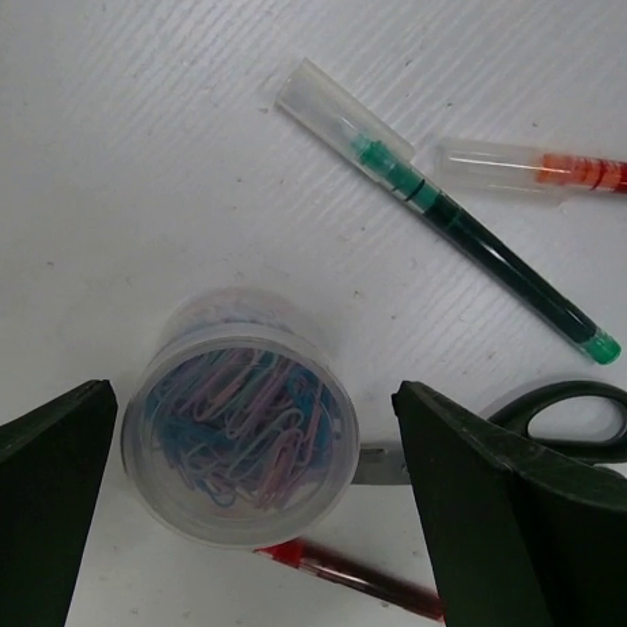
### Is 10 cm more than the distance from the fingertips to the pen at (x=313, y=98)?
yes

